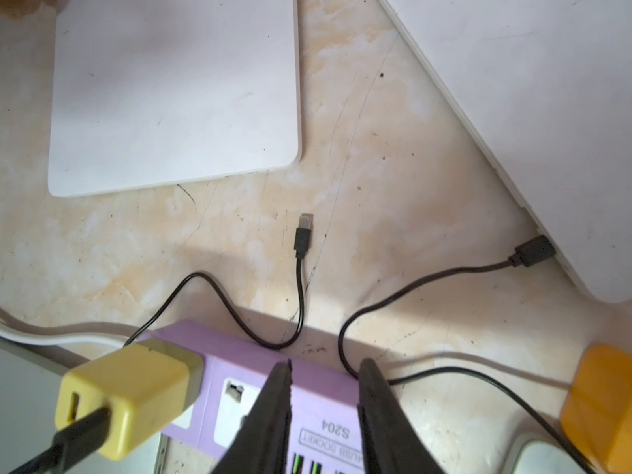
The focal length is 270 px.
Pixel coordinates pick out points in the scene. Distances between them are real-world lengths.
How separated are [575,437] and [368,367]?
0.372 feet

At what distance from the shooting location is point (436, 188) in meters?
0.155

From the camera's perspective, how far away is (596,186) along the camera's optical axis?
12.4 centimetres

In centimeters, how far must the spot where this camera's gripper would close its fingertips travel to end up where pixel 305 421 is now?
5.6

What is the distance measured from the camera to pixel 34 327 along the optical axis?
9.06 inches

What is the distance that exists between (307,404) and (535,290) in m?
0.133

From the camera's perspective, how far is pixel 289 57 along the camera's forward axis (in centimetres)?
16.9

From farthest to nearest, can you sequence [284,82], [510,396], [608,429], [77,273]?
1. [77,273]
2. [284,82]
3. [510,396]
4. [608,429]

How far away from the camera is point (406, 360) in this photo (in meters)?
0.154

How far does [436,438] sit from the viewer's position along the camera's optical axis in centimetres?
14.7

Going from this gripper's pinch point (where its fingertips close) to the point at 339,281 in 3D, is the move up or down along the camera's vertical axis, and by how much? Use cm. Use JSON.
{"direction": "up", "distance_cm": 2.3}

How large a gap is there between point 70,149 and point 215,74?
13.6cm

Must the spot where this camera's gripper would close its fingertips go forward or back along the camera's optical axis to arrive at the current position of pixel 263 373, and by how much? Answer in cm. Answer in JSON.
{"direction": "forward", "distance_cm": 5.0}

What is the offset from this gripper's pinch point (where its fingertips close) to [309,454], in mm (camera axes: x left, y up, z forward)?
(6, -52, 39)

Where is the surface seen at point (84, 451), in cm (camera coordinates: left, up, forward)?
(8.6, -7.4, 10.2)

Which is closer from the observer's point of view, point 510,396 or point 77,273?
point 510,396

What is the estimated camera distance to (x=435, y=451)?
0.482 ft

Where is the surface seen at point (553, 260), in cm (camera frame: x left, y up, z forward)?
(-12.6, -1.2, 13.8)

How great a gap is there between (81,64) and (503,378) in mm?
361

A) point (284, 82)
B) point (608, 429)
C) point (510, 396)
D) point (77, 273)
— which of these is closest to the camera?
point (608, 429)

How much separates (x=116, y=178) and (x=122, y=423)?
0.160 m

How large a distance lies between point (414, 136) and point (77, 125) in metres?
0.257

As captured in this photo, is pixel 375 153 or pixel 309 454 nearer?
pixel 309 454

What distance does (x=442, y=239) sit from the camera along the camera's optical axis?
15.2 centimetres

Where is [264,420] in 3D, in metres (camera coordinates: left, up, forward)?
(0.014, -0.046, 0.072)

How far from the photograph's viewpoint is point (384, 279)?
0.160 m

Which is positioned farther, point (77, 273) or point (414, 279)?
point (77, 273)
